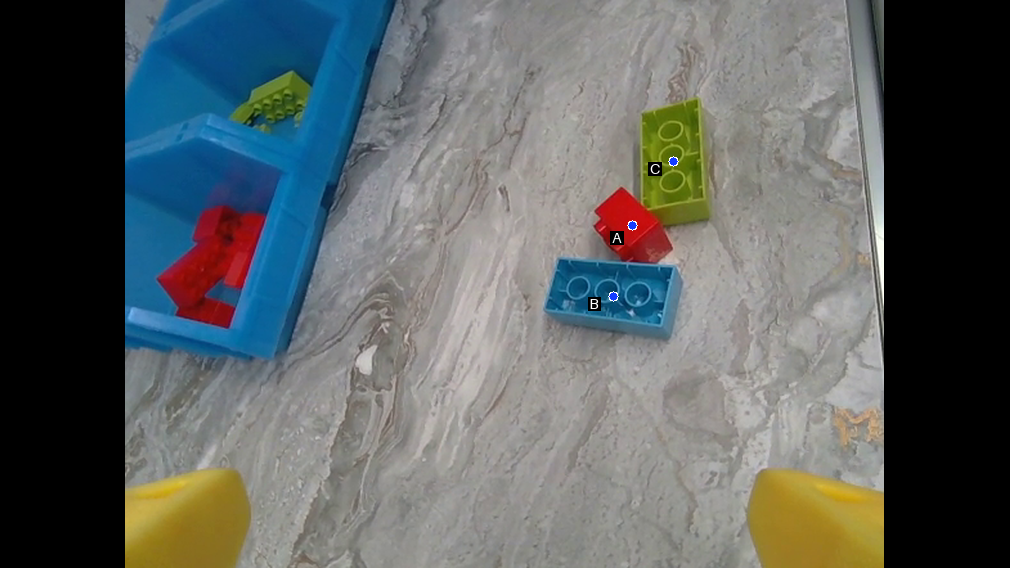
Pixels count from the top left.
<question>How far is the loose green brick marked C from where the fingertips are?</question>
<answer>Approximately 235 mm.</answer>
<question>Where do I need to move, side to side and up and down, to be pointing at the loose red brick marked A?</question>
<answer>Approximately 68 mm to the right and 1 mm up.</answer>
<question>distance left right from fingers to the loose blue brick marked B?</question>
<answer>Close to 62 mm to the right.</answer>
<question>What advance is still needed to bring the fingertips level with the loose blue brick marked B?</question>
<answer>Estimated 174 mm.</answer>
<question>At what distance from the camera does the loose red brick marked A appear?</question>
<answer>Maybe 251 mm.</answer>
